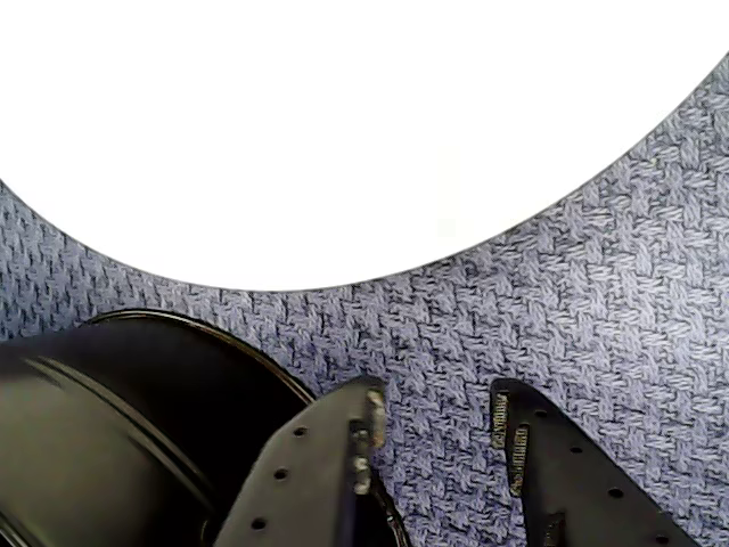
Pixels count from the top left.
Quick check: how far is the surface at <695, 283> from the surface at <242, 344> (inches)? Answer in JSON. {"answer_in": 4.1}
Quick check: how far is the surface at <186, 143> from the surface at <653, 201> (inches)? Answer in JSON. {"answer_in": 4.0}
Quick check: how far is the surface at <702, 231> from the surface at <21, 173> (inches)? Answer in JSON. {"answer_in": 6.4}
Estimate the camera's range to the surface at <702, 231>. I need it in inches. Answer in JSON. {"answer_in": 4.3}
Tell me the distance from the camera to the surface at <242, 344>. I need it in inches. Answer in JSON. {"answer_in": 5.8}
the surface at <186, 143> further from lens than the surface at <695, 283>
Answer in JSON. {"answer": true}
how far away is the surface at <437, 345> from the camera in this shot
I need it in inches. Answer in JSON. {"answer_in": 5.4}
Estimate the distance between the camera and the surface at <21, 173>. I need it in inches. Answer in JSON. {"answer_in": 5.2}
